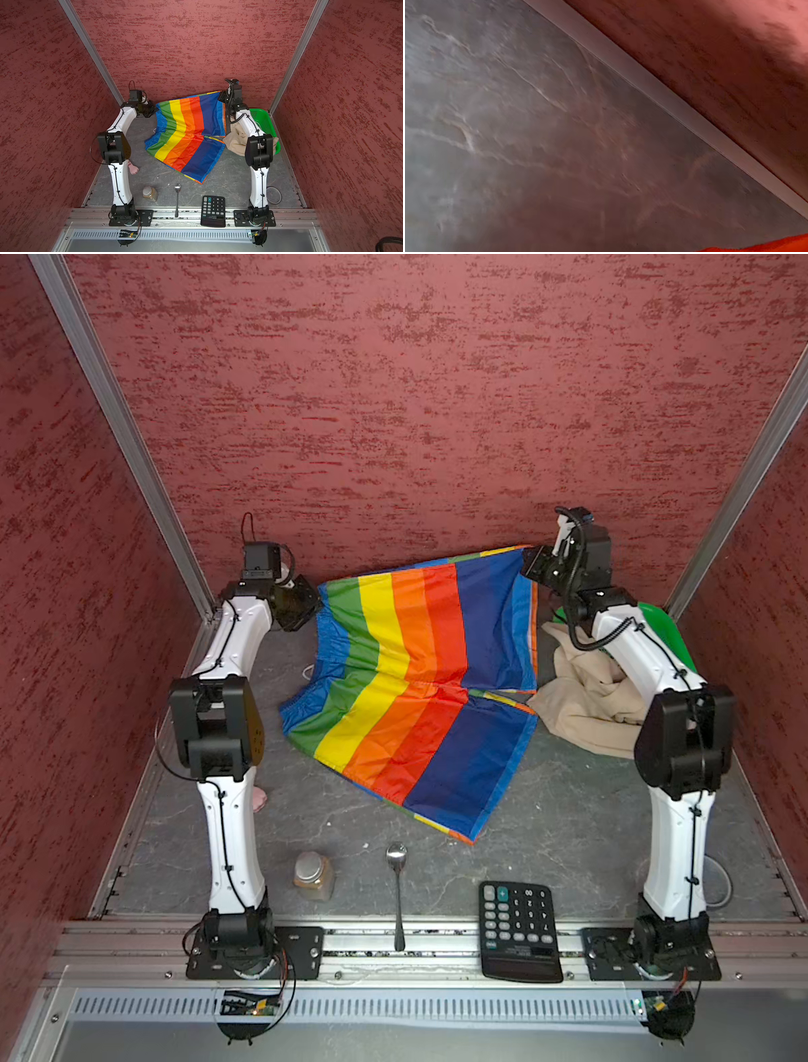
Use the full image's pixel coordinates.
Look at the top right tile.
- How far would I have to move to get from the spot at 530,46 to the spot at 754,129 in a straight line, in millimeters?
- Approx. 220 mm.
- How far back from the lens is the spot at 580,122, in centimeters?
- Approx. 25.6 cm.
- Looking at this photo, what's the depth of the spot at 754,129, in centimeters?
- Approx. 32.6 cm.
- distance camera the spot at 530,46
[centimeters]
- Approx. 24.5 cm.
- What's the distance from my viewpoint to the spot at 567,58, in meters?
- Approx. 0.257 m.
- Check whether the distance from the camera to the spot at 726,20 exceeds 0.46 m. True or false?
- False.
